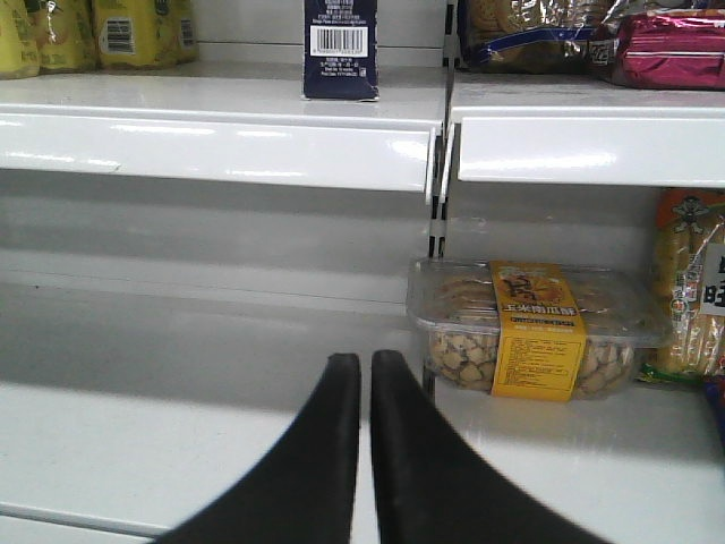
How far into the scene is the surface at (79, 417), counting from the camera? ~20.8 inches.
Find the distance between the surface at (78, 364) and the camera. ~24.1 inches.
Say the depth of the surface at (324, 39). ~12.2 inches.
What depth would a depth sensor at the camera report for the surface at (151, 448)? ~19.3 inches.
